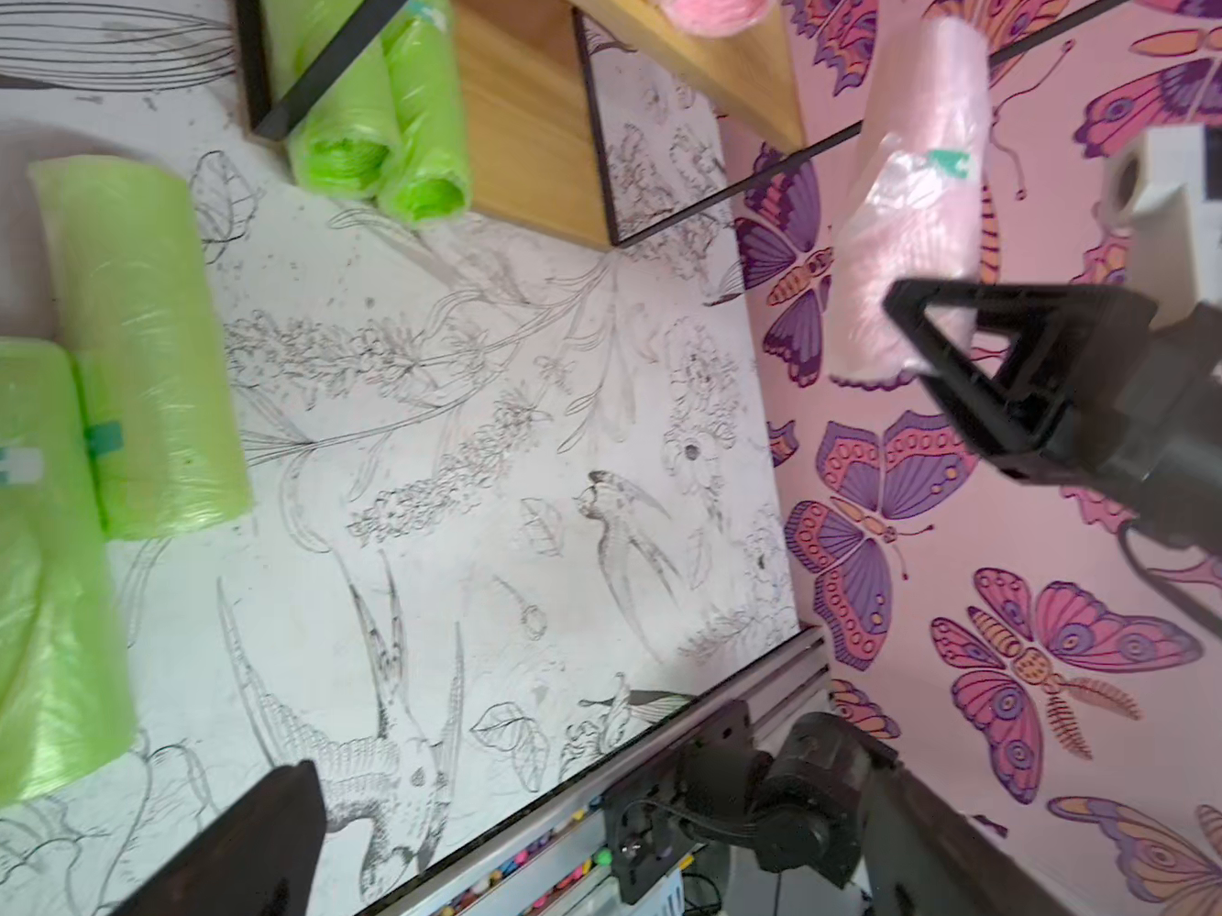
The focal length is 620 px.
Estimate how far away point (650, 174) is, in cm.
60.6
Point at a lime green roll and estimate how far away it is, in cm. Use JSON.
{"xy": [342, 147], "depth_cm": 31.3}
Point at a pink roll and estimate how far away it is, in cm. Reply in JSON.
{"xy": [910, 234], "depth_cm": 26.1}
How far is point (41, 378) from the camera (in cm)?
20.0
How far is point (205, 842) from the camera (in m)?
0.076
